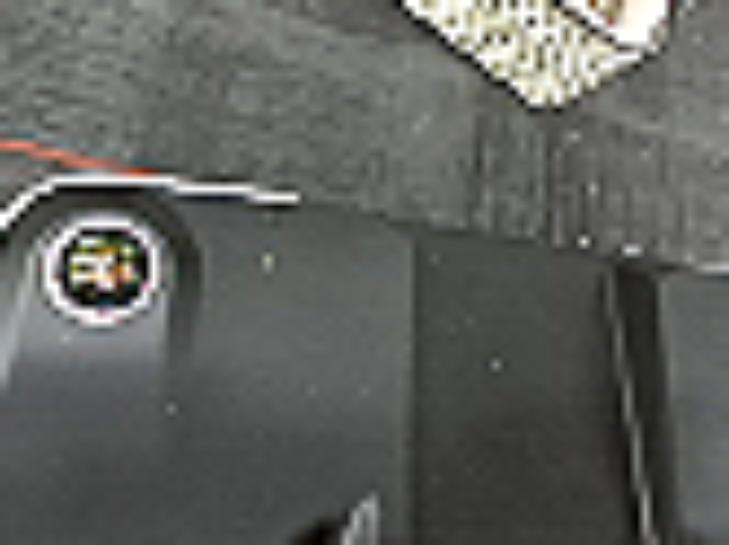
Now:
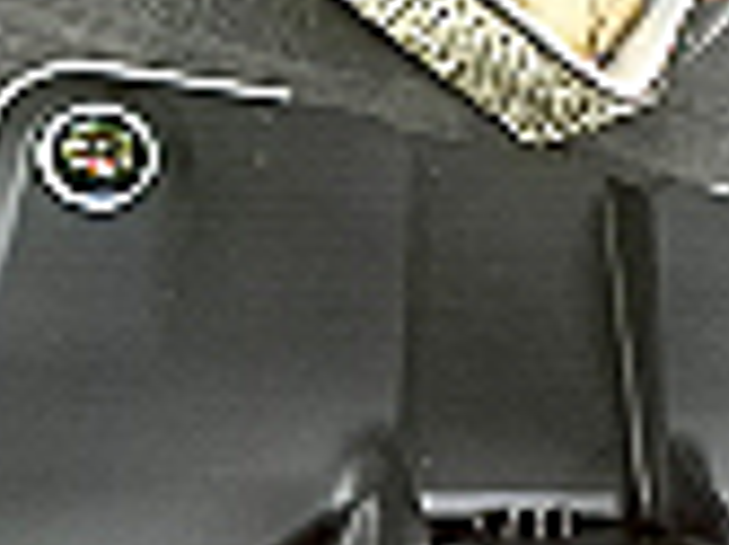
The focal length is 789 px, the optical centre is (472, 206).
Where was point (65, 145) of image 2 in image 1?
moved
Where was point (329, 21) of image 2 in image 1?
out of view
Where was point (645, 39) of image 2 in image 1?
out of view
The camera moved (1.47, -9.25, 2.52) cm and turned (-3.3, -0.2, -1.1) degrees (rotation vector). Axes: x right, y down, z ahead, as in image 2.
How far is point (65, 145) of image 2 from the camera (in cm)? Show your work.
Same point in image 1: it moved, so can't triangulate
Estimated depth ≈ 39.5 cm
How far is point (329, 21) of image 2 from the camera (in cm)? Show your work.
Same point in image 1: out of view, so can't triangulate
Estimated depth ≈ 77.1 cm
